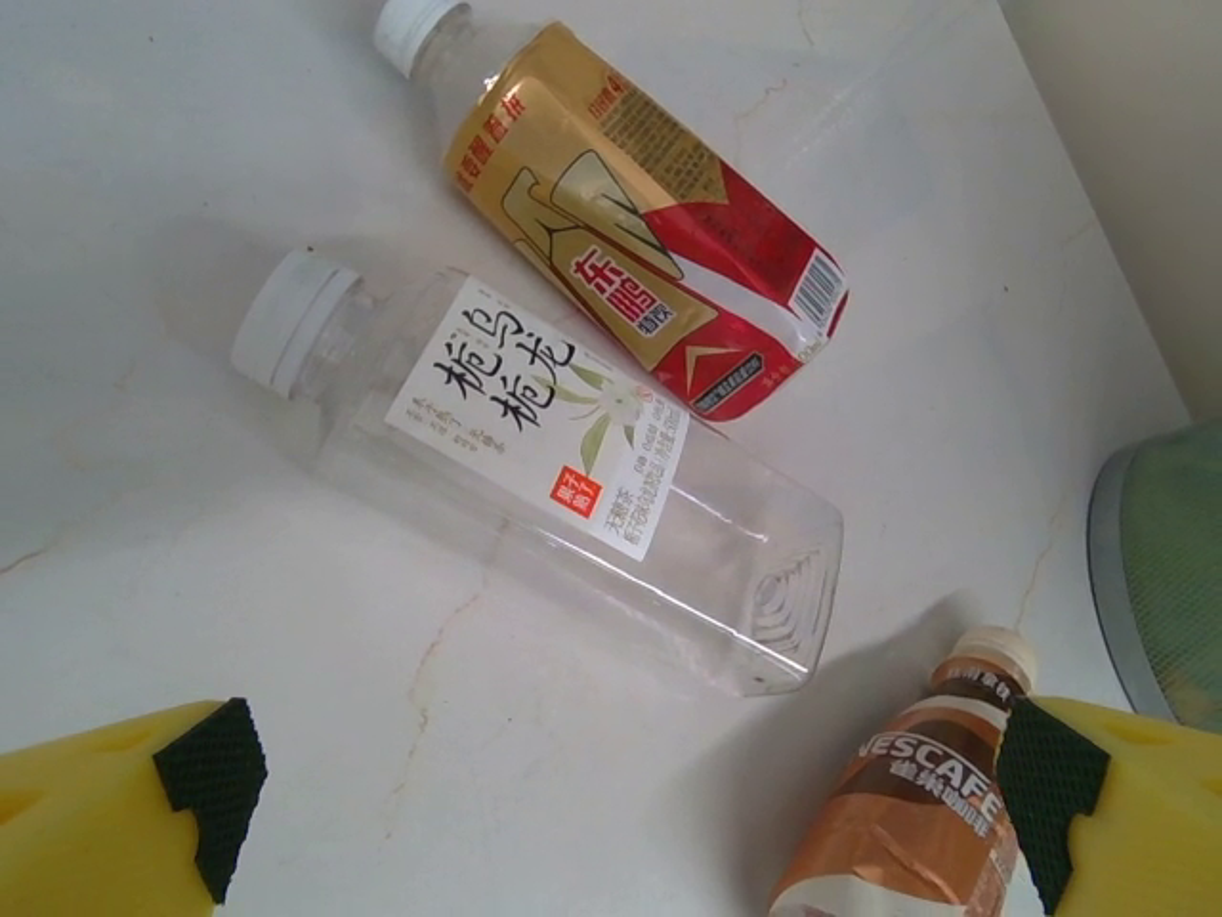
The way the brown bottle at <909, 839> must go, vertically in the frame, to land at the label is up.
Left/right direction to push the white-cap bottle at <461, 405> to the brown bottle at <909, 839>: right.
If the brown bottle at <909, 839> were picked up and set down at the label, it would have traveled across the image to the left.
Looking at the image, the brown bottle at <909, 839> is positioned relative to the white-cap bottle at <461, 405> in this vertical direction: down.
